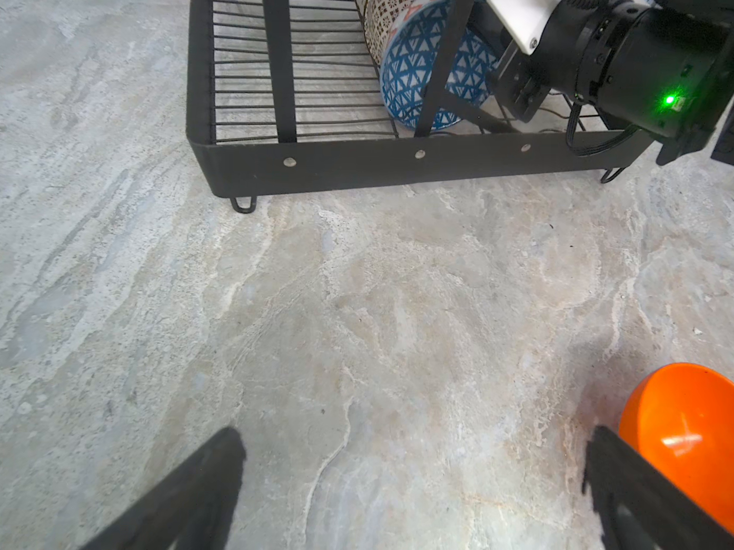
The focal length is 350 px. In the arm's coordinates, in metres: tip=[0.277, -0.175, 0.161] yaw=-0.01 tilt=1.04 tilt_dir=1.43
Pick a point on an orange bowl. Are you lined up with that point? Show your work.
Orange bowl: at (695, 426)
Where the gripper would land if it went straight down: (362, 466)
Offset right in the image ≈ 0.229 m
Offset up in the image ≈ 0.019 m
Image right, in the arm's axes = (cos(yaw), sin(yaw)) = (cos(-0.01), sin(-0.01)) = (1.000, -0.010)
Image up, in the arm's axes = (-sin(yaw), cos(yaw)) = (0.010, 1.000)
Move = offset right * image right + offset up * image up = 0.229 * (1.000, -0.010) + 0.019 * (0.010, 1.000) = (0.229, 0.017) m
Target = tip + move = (0.277, -0.175) + (0.229, 0.017) = (0.506, -0.158) m
Distance to move = sqrt(0.229^2 + 0.017^2) = 0.230 m
Lined up (within 0.02 m)? 0.230 >= 0.02, so no
